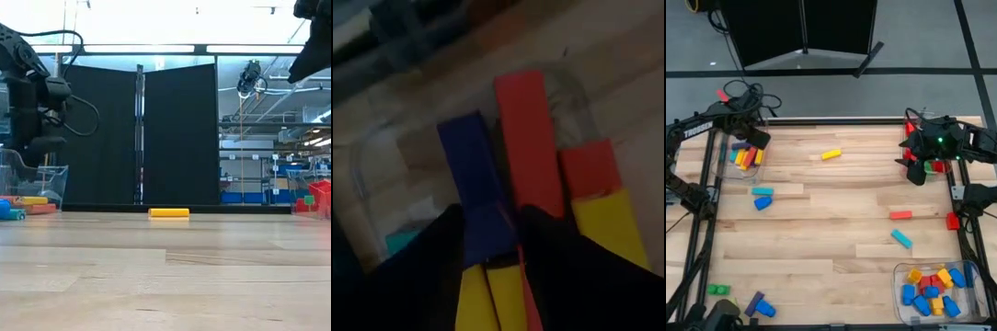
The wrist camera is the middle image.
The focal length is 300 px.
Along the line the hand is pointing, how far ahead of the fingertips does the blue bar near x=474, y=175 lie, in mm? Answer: About 47 millimeters
